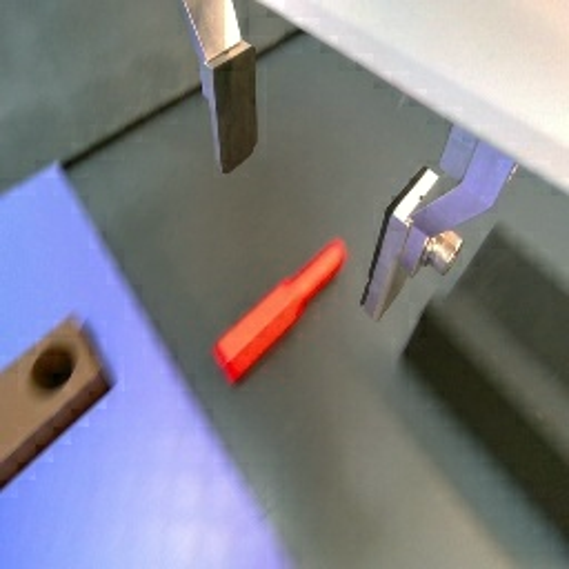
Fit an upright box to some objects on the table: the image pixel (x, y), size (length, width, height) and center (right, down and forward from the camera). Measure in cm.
1. red plastic peg: [278, 310]; [10.4, 1.8, 2.1]; [0.2, 1.2, 22.7] cm

